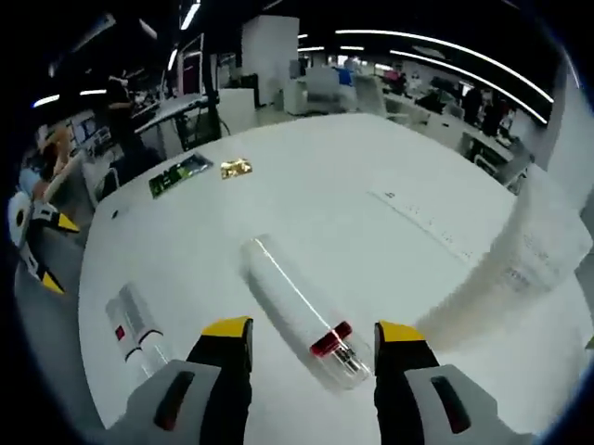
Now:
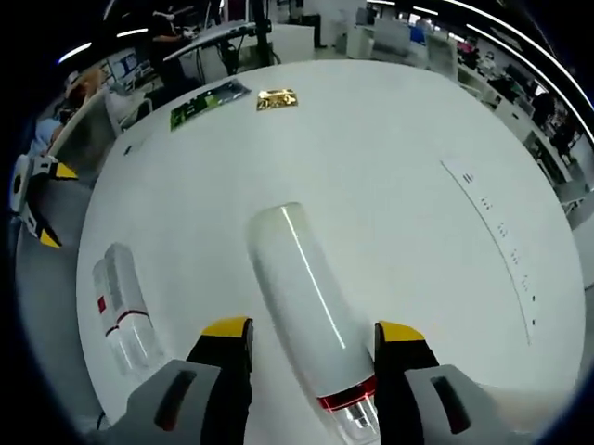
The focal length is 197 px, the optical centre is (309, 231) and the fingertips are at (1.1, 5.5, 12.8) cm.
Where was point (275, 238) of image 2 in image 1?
[259, 260]
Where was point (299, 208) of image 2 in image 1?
[269, 238]
